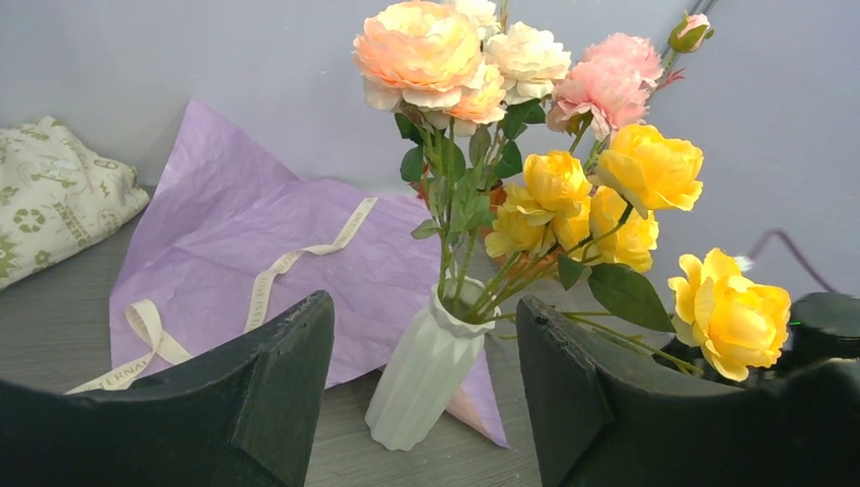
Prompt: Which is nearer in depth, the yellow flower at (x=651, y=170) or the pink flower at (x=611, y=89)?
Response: The yellow flower.

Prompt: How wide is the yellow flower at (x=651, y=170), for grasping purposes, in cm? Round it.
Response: ~5 cm.

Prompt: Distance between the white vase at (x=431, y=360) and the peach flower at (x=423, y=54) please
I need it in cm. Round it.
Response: ~29 cm.

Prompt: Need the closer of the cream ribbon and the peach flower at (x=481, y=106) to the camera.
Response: The peach flower.

